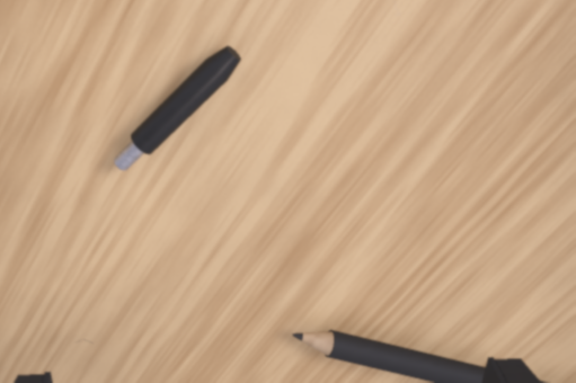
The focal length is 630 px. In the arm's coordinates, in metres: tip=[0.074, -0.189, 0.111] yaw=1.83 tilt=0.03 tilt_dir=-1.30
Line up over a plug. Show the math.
Plug: pixel (179, 106)
Spot straight below the gripper: (253, 160)
Error right in the picture ~ -0.021 m
Error up in the picture ~ 0.024 m
Picture right, in the arm's axes = (cos(yaw), sin(yaw)) = (cos(1.83), sin(1.83)) = (-0.256, 0.967)
Picture up, in the arm's axes = (-sin(yaw), cos(yaw)) = (-0.967, -0.256)
Move = error right * picture right + error up * picture up = -0.021 * (-0.256, 0.967) + 0.024 * (-0.967, -0.256) = (-0.018, -0.026) m
Goal = tip + move = (0.074, -0.189) + (-0.018, -0.026) = (0.056, -0.215) m
Distance to move = sqrt((-0.018)**2 + (-0.026)**2) = 0.032 m
Lined up before moving (within 0.02 m)? 0.032 >= 0.02, so no
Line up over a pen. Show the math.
Pen: pixel (392, 357)
Spot straight below the gripper: (253, 160)
Error right in the picture ~ 0.051 m
Error up in the picture ~ -0.079 m
Picture right, in the arm's axes = (cos(yaw), sin(yaw)) = (cos(1.83), sin(1.83)) = (-0.256, 0.967)
Picture up, in the arm's axes = (-sin(yaw), cos(yaw)) = (-0.967, -0.256)
Move = error right * picture right + error up * picture up = 0.051 * (-0.256, 0.967) + (-0.079) * (-0.967, -0.256) = (0.063, 0.070) m
Goal = tip + move = (0.074, -0.189) + (0.063, 0.070) = (0.137, -0.119) m
Distance to move = sqrt(0.063**2 + 0.070**2) = 0.094 m
Lined up before moving (within 0.02 m)? 0.094 >= 0.02, so no
